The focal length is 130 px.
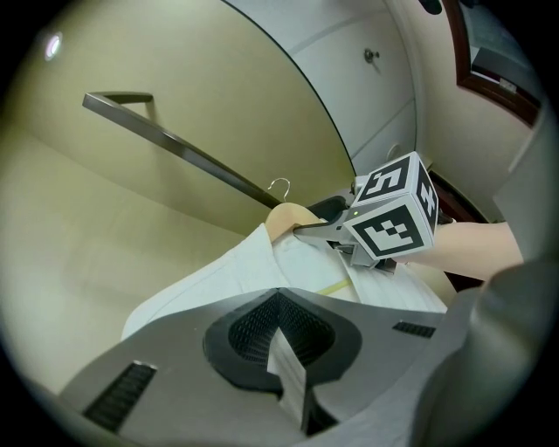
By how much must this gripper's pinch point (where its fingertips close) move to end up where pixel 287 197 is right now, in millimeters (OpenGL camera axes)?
(31, 153, -423)

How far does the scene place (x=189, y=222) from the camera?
0.40 m

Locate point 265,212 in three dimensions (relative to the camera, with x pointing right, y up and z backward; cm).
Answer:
(-5.5, 3.9, -54.4)

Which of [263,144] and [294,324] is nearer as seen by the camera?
[294,324]

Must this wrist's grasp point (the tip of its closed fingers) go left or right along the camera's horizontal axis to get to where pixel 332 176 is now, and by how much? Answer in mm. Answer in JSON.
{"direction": "right", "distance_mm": 226}

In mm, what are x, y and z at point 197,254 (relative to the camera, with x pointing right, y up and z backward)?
(-239, -97, -351)

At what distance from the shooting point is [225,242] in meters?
0.47

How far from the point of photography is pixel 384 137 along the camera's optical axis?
2.034 ft

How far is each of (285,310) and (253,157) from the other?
1.291 ft

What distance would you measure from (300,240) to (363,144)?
2.539ft

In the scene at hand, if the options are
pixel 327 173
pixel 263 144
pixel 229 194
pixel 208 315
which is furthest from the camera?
pixel 327 173

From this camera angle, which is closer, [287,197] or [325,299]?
[325,299]

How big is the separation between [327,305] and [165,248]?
0.39 meters

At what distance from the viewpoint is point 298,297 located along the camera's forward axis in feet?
0.28

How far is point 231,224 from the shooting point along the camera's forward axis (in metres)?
0.53

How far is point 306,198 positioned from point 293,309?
20.86 inches

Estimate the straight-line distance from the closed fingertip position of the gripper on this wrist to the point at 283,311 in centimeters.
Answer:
2.5

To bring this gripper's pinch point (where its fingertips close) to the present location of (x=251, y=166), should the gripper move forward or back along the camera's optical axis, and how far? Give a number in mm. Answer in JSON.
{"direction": "forward", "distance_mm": 280}

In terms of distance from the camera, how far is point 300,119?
1.080ft

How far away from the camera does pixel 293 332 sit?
0.08 m

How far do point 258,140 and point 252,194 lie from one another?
0.23 metres

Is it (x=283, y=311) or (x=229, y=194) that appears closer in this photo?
(x=283, y=311)

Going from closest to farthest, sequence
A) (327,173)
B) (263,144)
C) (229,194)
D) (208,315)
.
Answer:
(208,315) → (263,144) → (229,194) → (327,173)

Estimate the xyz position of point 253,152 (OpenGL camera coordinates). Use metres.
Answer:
(-0.073, 0.206, -0.361)

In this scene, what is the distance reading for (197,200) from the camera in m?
0.40

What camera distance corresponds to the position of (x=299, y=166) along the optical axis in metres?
0.45

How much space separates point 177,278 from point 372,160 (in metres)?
1.14
